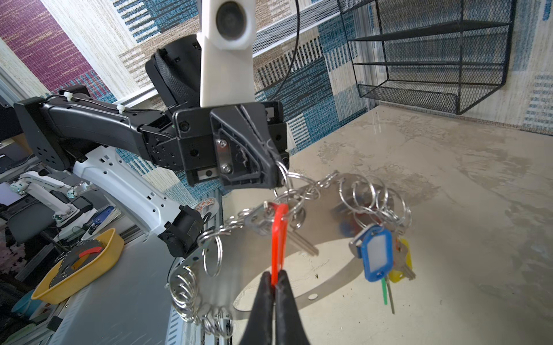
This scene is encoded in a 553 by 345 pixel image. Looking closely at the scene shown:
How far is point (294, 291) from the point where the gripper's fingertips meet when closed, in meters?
0.130

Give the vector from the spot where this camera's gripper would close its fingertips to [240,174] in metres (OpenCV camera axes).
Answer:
(-0.025, -0.047, 0.059)

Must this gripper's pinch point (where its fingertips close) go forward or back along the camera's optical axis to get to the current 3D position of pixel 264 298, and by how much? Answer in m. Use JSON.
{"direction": "back", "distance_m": 0.021}

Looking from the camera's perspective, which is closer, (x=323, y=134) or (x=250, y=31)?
(x=250, y=31)

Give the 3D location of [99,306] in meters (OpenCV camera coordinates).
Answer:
(-0.484, 0.355, 0.541)

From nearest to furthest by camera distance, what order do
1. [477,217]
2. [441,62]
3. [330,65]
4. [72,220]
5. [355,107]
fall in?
[477,217] → [441,62] → [330,65] → [355,107] → [72,220]

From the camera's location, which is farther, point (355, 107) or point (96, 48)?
point (355, 107)

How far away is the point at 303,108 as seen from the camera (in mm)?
762

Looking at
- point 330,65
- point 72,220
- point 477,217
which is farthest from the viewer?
point 72,220

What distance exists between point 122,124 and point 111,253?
0.601 m

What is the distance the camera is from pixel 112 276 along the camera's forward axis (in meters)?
0.624

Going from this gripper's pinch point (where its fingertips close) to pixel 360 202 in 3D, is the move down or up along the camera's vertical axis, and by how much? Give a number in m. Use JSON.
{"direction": "up", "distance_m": 0.032}

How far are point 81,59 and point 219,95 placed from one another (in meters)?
0.640

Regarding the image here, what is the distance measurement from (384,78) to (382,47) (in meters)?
0.094

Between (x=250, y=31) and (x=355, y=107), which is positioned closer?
(x=250, y=31)

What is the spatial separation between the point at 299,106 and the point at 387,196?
68.3 cm

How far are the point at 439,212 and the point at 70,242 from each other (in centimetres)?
153.1

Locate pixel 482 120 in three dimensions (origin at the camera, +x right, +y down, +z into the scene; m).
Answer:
(0.522, -0.117, 0.485)

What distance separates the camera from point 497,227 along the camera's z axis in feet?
0.988

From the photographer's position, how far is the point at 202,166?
17.3 centimetres

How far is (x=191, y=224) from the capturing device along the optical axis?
44.8cm

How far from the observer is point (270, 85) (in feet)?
2.281

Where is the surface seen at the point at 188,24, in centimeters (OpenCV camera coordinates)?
(-24.6, -39.9, 56.6)

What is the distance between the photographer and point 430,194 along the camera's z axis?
39.1 centimetres

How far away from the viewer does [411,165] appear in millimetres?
466

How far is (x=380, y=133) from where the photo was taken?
622 mm

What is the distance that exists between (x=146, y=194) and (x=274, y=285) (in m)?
0.420
